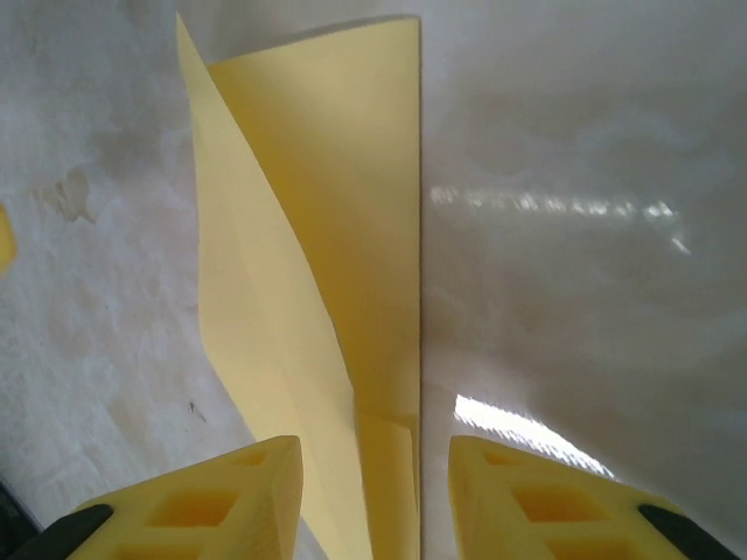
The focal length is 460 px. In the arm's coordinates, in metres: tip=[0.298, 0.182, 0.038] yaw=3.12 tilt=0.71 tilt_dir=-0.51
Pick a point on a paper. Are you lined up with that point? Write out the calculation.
Paper: at (320, 111)
Going straight down, the gripper lands at: (448, 408)
Gap right in the picture: about -0.039 m
Gap up in the picture: about 0.077 m
Picture right, in the arm's axes = (cos(yaw), sin(yaw)) = (cos(3.12), sin(3.12)) = (-1.000, 0.022)
Picture up, in the arm's axes = (-sin(yaw), cos(yaw)) = (-0.022, -1.000)
Move = gap right * picture right + gap up * picture up = -0.039 * (-1.000, 0.022) + 0.077 * (-0.022, -1.000) = (0.037, -0.078) m
Target = tip + move = (0.298, 0.182) + (0.037, -0.078) = (0.335, 0.104) m
Distance to move = sqrt(0.037^2 + (-0.078)^2) = 0.086 m
Lined up (within 0.02 m)? 0.086 >= 0.02, so no
